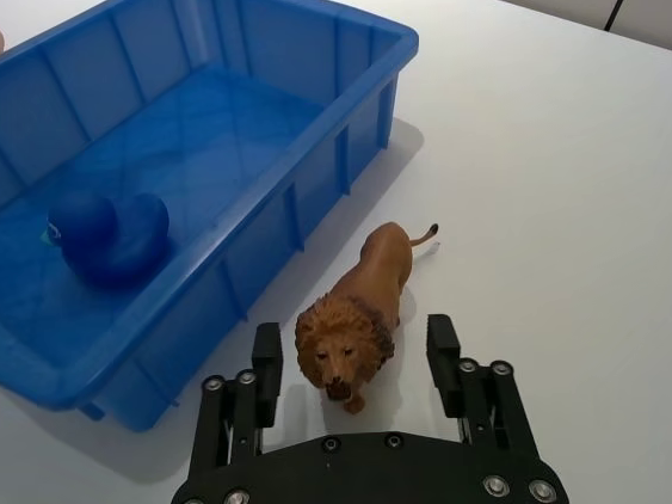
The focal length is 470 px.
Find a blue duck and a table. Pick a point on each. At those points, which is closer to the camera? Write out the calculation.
Blue duck: pixel (110, 233), depth ~ 21.8 cm
Table: pixel (581, 168), depth ~ 29.7 cm
Compare the depths: 21.8 < 29.7
Closer to the camera: blue duck
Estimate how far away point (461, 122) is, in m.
0.326
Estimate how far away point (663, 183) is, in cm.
29.0
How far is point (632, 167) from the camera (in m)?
0.299
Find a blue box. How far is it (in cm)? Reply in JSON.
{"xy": [219, 127], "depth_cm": 31.3}
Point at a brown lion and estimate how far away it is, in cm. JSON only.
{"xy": [364, 302], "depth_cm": 16.2}
